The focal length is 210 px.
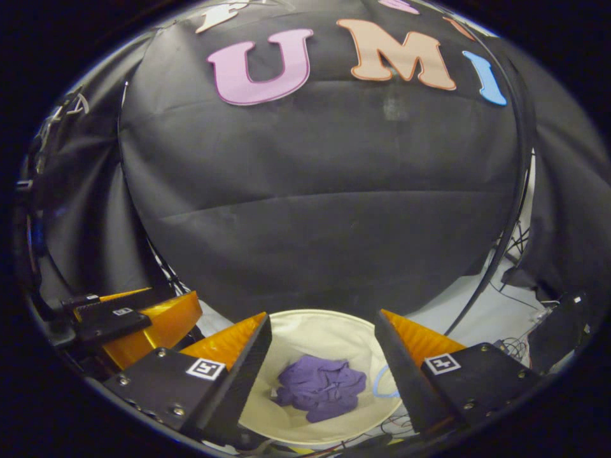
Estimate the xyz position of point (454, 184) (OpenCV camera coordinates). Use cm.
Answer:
(42.9, -15.3, 46.2)

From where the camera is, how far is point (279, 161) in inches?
18.21

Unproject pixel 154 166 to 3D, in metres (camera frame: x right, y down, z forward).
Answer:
(-0.405, -0.189, 0.407)

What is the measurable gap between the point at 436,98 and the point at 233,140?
56.7 cm

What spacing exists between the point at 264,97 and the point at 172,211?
0.408 metres

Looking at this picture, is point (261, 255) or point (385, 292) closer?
point (261, 255)

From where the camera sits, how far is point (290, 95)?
39.3 centimetres

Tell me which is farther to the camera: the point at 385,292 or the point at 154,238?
the point at 385,292

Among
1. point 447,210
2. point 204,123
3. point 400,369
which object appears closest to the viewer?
point 400,369

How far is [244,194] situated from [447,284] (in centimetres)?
82.9

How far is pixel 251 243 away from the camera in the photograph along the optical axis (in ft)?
1.754

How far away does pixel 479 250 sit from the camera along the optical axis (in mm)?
574

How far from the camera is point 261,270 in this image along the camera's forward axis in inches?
22.53

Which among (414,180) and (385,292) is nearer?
(414,180)

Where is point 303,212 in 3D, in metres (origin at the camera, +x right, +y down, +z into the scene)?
(-0.004, -0.048, 0.506)

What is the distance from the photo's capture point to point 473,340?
545 mm

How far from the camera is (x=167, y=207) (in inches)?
18.13

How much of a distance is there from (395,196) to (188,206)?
54.2 centimetres

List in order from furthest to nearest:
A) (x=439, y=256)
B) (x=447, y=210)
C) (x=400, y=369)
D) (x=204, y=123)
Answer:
(x=439, y=256) → (x=447, y=210) → (x=204, y=123) → (x=400, y=369)

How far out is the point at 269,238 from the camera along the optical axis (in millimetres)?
530

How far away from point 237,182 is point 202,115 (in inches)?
9.37

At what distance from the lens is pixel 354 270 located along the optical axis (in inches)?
22.83

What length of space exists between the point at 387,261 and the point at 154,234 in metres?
0.723
